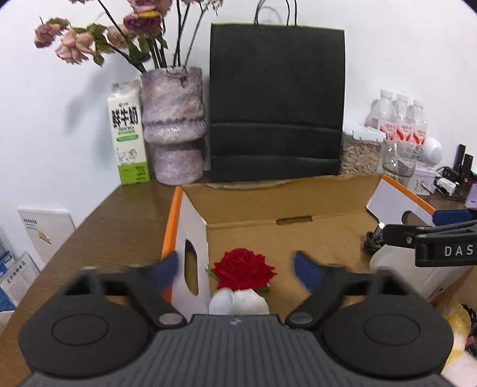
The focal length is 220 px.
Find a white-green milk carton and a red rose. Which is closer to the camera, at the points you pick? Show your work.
White-green milk carton: at (123, 101), depth: about 38.6 cm
Red rose: at (242, 269), depth: about 20.8 cm
Compare the depths: 20.8 < 38.6
Answer: red rose
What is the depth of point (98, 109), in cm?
48.5
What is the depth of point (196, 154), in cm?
45.0
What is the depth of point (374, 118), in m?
0.431
